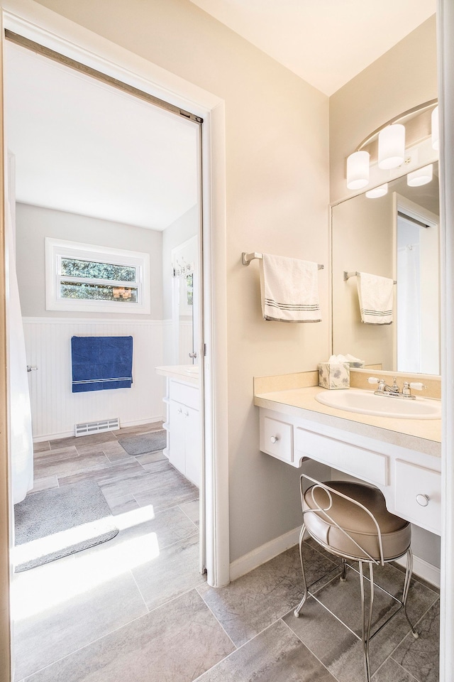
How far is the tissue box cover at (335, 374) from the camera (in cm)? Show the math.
Edges: (318, 376), (349, 376)
Real size ≈ 17.9 cm
Size in pixels = 349 - 318 = 31 px
Focal length ≈ 300 px
Depth = focal length × real size / size in pixels = 300 × 17.9 / 31 = 173.2 cm
